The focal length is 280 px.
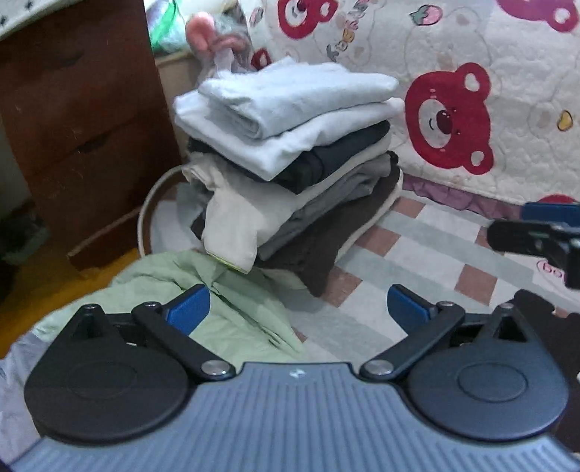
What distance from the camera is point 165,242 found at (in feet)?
1.475

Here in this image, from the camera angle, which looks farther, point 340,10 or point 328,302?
point 340,10

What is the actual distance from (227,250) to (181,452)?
0.249m

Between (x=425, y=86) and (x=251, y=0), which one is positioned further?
(x=251, y=0)

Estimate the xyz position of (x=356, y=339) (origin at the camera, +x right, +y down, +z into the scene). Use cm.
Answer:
(8.1, 12.8, 32.3)

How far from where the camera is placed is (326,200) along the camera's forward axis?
336mm

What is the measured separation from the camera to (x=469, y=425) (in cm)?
3.7

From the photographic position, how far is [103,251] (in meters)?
0.501

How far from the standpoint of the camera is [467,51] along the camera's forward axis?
1.235ft

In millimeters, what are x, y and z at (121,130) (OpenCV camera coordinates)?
(-324, -198, 436)

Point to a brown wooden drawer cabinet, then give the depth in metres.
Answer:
(87, 122), 0.380 metres

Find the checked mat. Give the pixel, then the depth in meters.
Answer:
(423, 252), 0.429 meters

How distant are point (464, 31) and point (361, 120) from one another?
366 millimetres

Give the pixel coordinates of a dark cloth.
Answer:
(554, 335)

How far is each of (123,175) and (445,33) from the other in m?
0.715

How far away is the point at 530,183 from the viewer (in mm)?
401

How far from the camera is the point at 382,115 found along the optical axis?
35.2 centimetres

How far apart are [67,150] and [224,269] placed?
0.374m

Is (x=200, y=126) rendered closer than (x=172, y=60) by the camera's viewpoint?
Yes

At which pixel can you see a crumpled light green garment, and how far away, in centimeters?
(237, 312), 34.6 centimeters

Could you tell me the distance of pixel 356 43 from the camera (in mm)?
546
